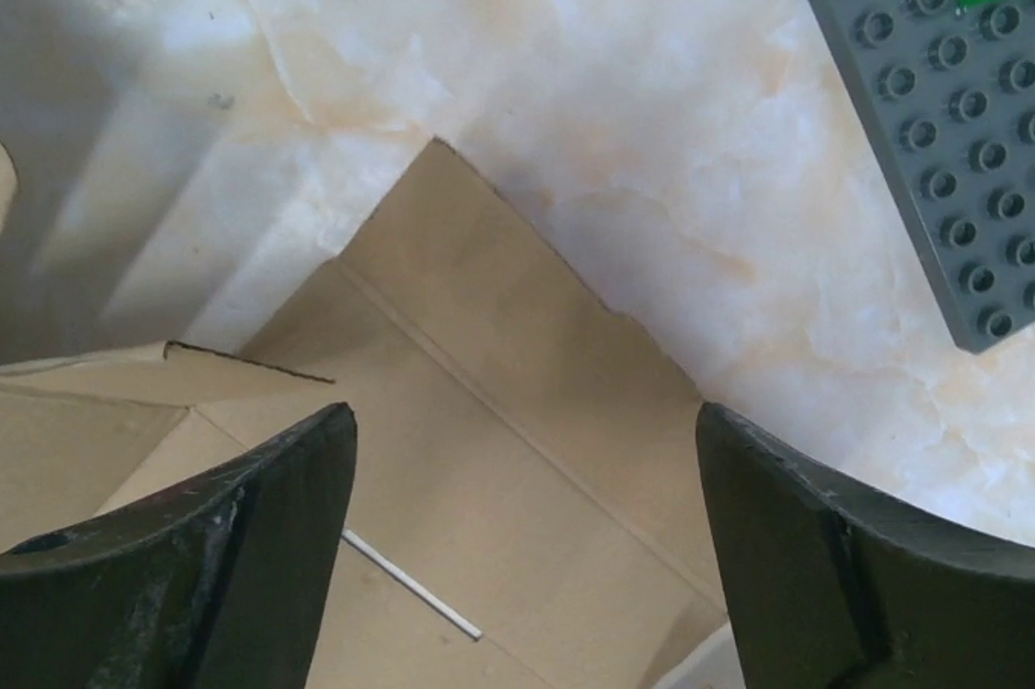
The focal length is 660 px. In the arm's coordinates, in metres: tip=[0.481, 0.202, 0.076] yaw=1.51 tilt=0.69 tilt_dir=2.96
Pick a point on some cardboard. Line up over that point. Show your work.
Cardboard: at (526, 491)
Going straight down, the gripper lands at: (510, 362)
Error right in the image ≈ 0.005 m
Error up in the image ≈ -0.043 m
Image right, in the arm's axes = (cos(yaw), sin(yaw)) = (cos(1.51), sin(1.51)) = (0.061, 0.998)
Image up, in the arm's axes = (-sin(yaw), cos(yaw)) = (-0.998, 0.061)
Move = error right · image right + error up · image up = 0.005 · (0.061, 0.998) + (-0.043) · (-0.998, 0.061) = (0.043, 0.002) m
New position = tip + move = (0.481, 0.202) + (0.043, 0.002) = (0.524, 0.204) m
Distance to move = √(0.043² + 0.002²) = 0.043 m
Lined up before moving (within 0.02 m)? 0.043 ≥ 0.02, so no
